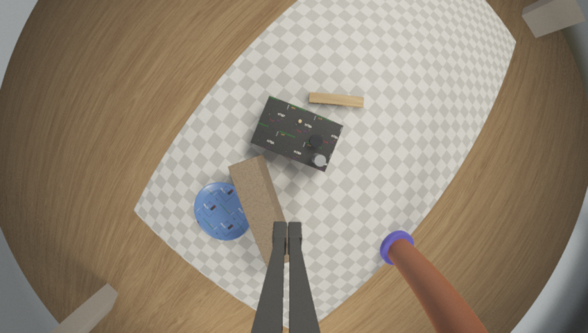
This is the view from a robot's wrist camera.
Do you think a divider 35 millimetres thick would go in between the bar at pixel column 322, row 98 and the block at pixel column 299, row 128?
no
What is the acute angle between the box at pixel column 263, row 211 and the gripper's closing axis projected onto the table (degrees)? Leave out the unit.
71
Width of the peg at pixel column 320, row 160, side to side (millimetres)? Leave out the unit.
19
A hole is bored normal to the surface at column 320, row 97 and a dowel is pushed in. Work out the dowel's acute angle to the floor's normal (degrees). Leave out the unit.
0
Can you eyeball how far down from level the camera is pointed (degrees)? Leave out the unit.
84
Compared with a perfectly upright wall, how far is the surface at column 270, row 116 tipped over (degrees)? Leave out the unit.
90
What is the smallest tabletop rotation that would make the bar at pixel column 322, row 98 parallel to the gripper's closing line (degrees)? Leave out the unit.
1
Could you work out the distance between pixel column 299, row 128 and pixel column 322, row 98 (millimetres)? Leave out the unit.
85
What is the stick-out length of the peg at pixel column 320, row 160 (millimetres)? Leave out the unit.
56
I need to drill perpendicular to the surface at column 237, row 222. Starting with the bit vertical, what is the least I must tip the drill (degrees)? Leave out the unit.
1
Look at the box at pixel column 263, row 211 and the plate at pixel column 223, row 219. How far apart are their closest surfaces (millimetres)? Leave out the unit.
7
